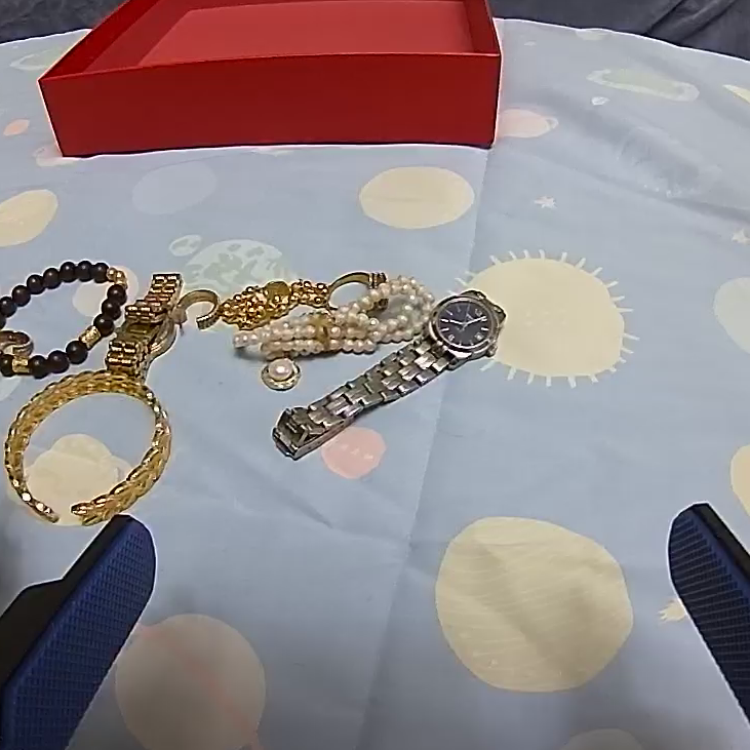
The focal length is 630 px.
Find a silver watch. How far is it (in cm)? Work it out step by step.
Position in the image: (393, 368)
Endpoints: (273, 432), (500, 309)
Apparent span = √((500 - 273)² + (432 - 309)²) = 258 px
Real span ≈ 8.9 cm
Distance = focal length · real span / apparent span = 630 · 8.9 / 258 = 21.7 cm
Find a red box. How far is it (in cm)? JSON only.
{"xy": [283, 73], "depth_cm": 27.7}
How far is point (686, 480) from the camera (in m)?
0.18
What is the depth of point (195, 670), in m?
0.14
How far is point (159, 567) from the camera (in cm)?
16.0
